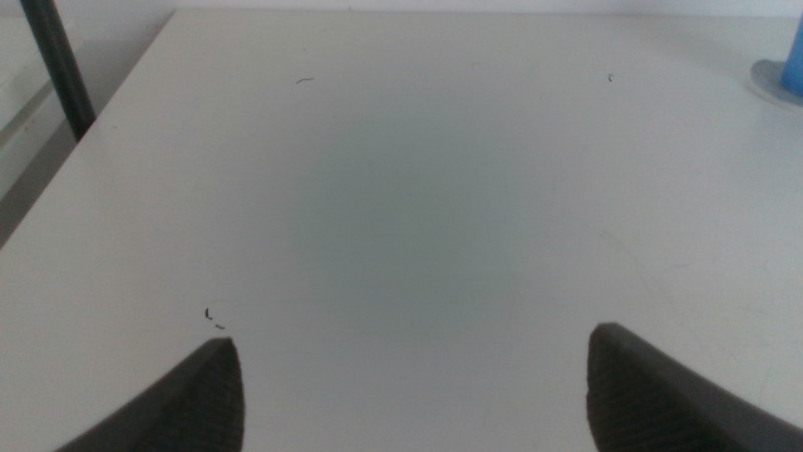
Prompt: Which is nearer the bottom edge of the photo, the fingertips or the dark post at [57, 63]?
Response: the fingertips

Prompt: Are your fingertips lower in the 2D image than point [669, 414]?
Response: no

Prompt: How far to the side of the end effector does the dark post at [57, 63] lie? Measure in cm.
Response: left: 23.5 cm

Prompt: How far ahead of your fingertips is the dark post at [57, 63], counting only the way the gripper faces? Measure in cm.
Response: 30.2 cm

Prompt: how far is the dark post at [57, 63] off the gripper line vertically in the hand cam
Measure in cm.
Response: up: 3.1 cm

